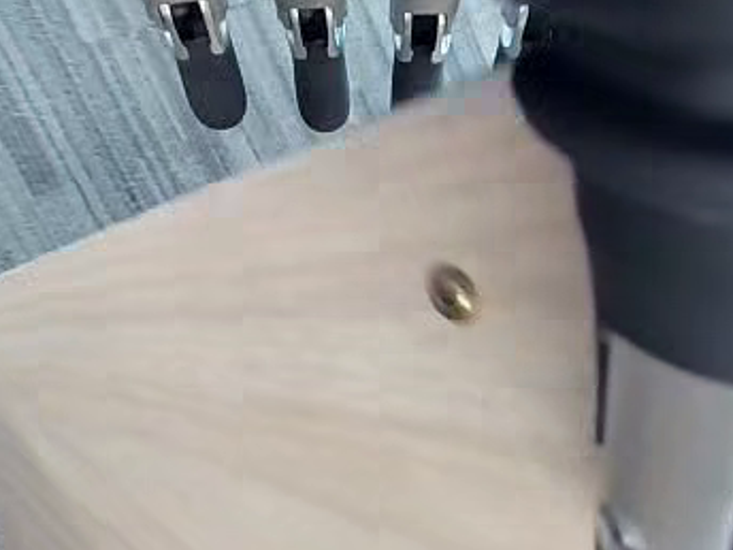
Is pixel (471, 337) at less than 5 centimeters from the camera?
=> no
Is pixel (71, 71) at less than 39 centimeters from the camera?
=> no
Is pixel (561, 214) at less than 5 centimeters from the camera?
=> no
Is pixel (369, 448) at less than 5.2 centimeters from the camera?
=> no
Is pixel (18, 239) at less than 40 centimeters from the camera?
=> no
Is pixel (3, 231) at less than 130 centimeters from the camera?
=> yes
